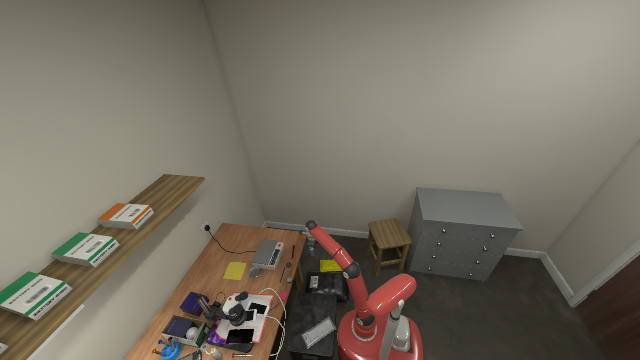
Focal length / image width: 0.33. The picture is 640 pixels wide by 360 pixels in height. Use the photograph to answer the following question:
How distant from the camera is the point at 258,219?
2741 millimetres

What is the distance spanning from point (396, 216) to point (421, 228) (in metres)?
0.515

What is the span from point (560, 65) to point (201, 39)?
236.6 centimetres

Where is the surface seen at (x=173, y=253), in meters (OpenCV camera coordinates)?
(-0.970, 0.487, 1.533)

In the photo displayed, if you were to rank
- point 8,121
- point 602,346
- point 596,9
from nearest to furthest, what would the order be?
point 8,121 → point 596,9 → point 602,346

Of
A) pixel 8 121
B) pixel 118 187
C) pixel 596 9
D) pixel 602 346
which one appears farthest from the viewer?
pixel 602 346

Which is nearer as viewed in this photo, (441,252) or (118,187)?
(118,187)

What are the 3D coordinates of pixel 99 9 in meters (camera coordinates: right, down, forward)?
(-0.982, -0.759, 1.030)

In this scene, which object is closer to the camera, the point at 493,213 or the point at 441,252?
the point at 493,213

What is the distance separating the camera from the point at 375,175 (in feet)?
7.189

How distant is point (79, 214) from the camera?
39.79 inches

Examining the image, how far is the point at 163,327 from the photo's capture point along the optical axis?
1356mm

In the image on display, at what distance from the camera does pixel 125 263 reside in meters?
1.224

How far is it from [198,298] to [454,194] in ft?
6.774

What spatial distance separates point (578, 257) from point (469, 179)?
1.116 m

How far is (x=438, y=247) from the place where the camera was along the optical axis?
201.3 cm

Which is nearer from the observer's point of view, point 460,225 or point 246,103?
point 460,225

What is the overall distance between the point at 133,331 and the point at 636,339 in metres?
3.146

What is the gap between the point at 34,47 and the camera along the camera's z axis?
84.2 cm

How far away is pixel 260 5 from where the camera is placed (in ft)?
5.144

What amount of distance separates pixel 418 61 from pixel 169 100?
163.4 cm

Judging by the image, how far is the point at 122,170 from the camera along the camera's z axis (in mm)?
1176

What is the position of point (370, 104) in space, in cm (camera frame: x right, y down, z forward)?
(39.5, -59.1, 181.1)
